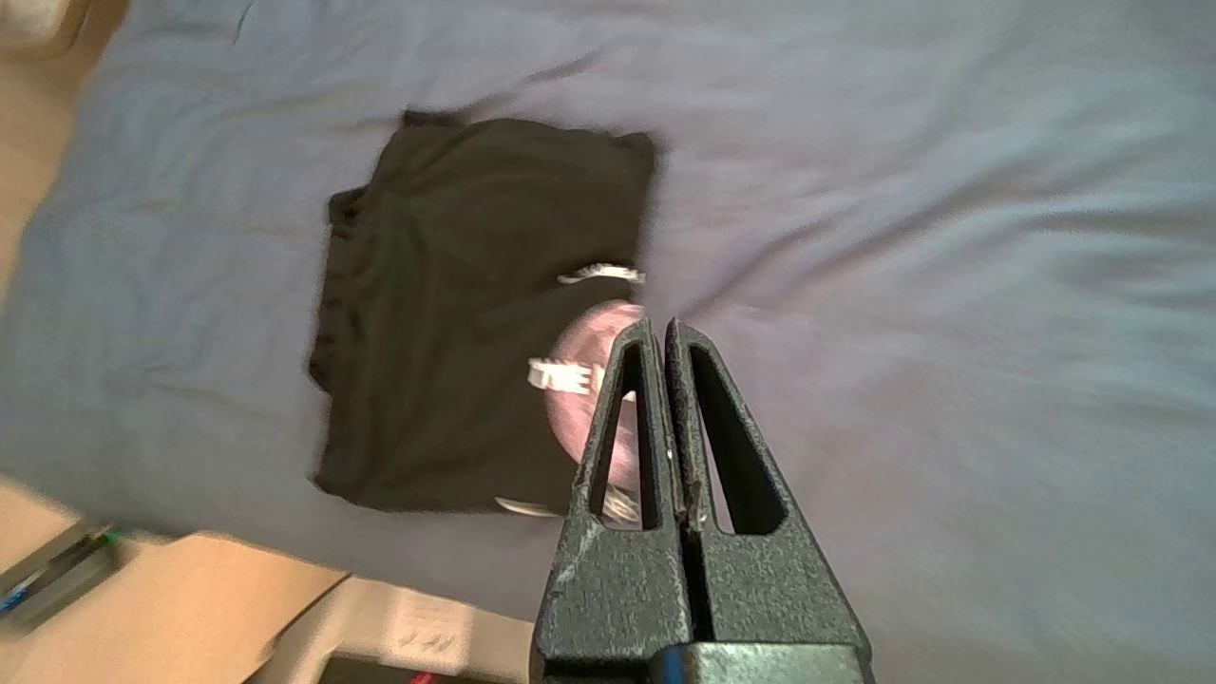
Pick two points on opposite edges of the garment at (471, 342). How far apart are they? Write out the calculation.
Real size ≈ 29.9 cm
Opposite edges: (450, 509), (500, 120)
Size in pixels = √((500 − 450)² + (509 − 120)²) = 392 px
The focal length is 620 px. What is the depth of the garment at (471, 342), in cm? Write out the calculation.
Distance = focal length × real size / size in pixels = 620 × 29.9 / 392 = 47.3 cm
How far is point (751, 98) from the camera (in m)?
0.49
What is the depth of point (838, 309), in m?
0.42
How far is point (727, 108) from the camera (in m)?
0.49
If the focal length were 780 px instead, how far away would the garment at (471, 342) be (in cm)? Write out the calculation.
Distance = focal length × real size / size in pixels = 780 × 29.9 / 392 = 59.5 cm
